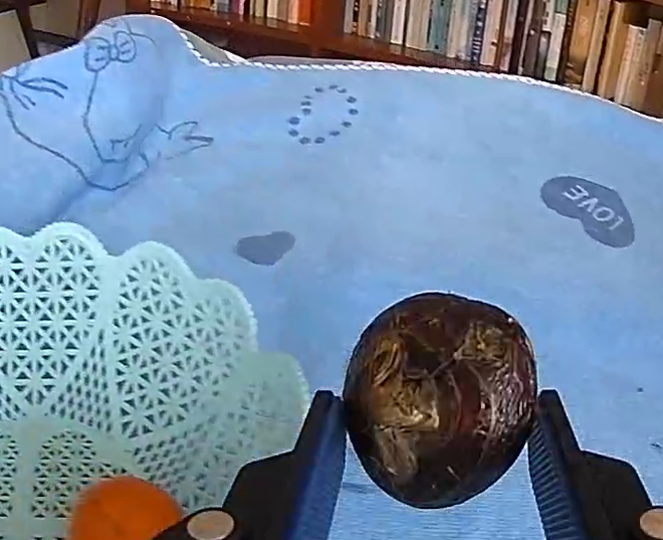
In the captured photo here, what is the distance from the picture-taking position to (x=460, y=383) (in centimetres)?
10.1

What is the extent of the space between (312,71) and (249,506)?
462 mm

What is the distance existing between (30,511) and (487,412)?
0.179 metres

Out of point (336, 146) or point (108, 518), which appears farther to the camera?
point (336, 146)

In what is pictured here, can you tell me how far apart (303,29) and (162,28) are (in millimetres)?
1109

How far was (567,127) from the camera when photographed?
1.508 ft

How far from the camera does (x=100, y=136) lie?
0.348 m

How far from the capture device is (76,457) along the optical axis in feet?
0.711

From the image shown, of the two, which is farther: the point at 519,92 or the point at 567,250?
the point at 519,92

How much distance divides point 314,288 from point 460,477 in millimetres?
206

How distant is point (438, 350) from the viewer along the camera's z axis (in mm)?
104

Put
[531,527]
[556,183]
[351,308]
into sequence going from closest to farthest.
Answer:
[531,527], [351,308], [556,183]

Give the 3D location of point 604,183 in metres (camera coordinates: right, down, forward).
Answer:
(0.194, -0.062, 0.410)

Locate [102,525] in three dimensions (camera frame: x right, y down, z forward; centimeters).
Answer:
(-7.1, 7.5, 16.5)

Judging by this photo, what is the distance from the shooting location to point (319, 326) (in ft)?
0.928

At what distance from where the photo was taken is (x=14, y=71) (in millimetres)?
342

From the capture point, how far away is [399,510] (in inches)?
8.26

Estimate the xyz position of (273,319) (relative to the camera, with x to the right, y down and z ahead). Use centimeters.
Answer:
(-2.7, 2.2, 28.4)

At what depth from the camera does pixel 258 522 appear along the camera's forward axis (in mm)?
82

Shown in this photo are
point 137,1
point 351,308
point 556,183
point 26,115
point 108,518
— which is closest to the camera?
point 108,518

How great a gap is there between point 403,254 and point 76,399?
0.184 metres

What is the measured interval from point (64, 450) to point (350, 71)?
383mm

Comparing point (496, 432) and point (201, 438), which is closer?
point (496, 432)
